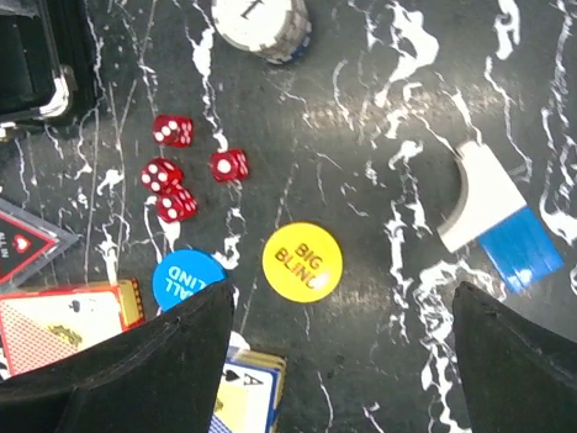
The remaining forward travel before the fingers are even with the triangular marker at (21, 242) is 11.6 centimetres.
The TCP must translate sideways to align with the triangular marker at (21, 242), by 21.2 centimetres to the left.
